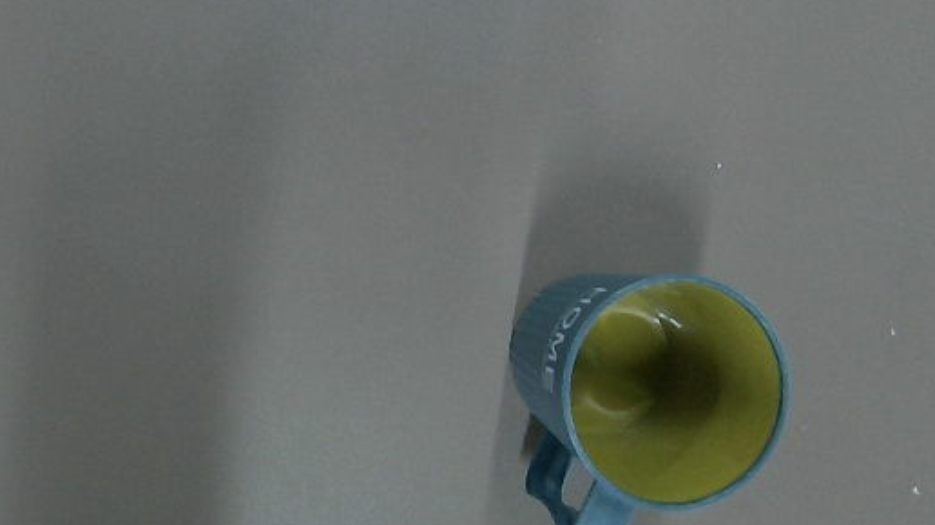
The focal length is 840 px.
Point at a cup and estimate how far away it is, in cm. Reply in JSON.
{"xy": [653, 377], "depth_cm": 40.0}
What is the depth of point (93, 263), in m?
0.380
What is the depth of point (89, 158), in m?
0.382
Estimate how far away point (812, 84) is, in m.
0.413
